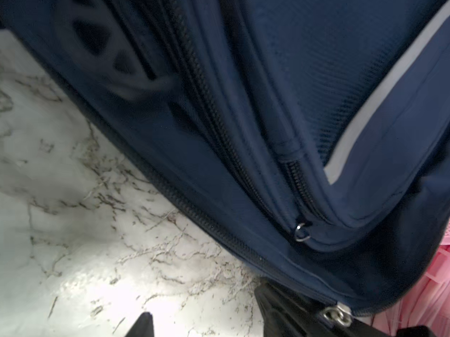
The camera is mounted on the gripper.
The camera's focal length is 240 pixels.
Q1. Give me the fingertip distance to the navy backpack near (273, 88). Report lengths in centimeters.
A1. It measures 8.6 cm.

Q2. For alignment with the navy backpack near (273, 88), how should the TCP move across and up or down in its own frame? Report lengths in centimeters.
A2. Shift 2.5 cm right and 7.8 cm up.

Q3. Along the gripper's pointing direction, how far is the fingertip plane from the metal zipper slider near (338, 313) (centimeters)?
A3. Close to 1.7 cm.

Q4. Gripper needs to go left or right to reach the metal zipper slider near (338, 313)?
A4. Going by the photo, right.

